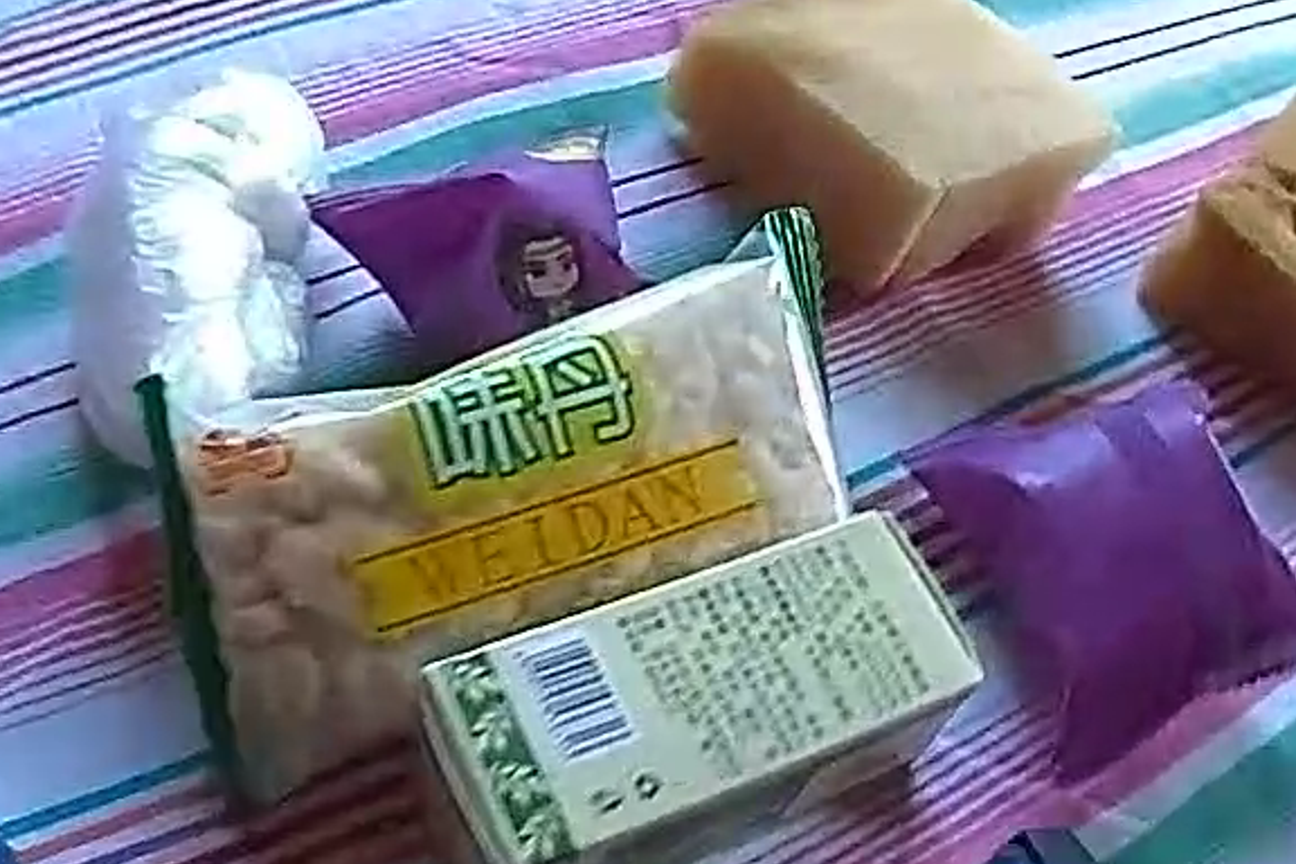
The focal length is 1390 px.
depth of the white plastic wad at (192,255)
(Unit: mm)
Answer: Depth: 205 millimeters.
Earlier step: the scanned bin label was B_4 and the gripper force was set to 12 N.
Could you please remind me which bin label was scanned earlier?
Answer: The scanned bin label was B_4.
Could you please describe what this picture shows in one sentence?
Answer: A clear snack bag with green ends, a pale green box with a barcode, two purple packets, a bunched white plastic item and some tan blocks are lying on a colourful striped cloth.
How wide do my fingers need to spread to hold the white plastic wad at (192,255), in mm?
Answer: Maybe 40 millimeters.
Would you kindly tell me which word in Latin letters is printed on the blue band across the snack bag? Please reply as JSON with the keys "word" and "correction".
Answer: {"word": "WEIDAN", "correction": "The band is yellow-orange, not blue."}
